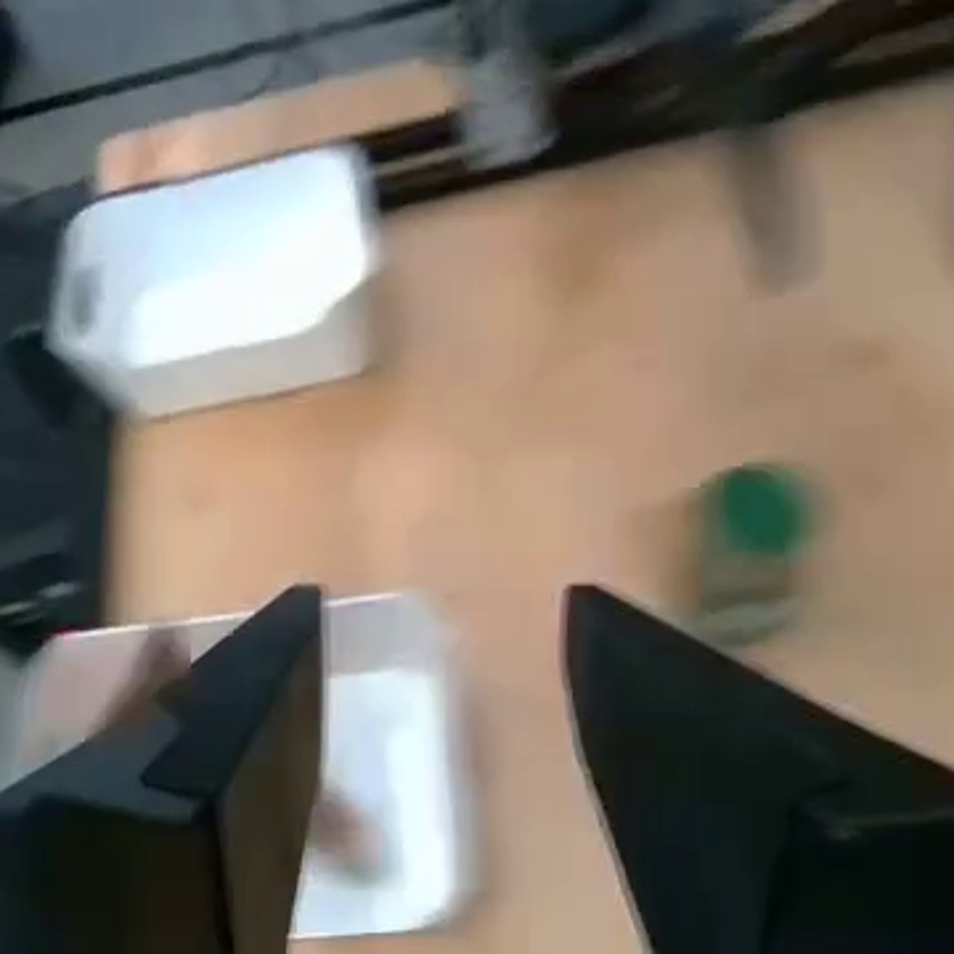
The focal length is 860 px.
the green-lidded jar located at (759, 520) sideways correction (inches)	5.8 right
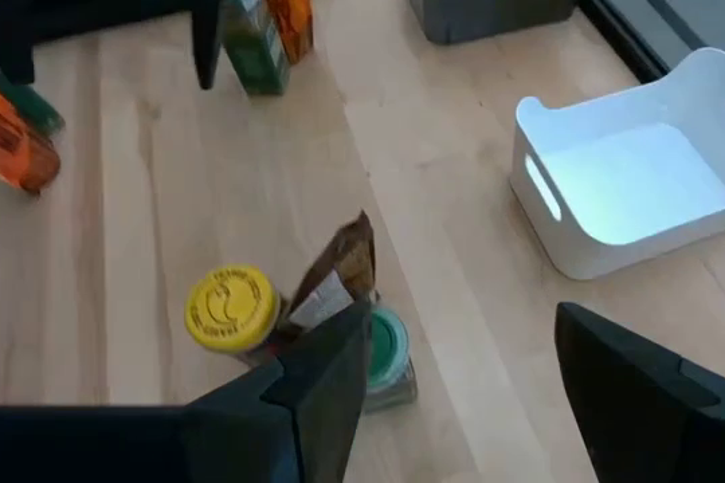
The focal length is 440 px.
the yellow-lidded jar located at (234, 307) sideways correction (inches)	4.4 left
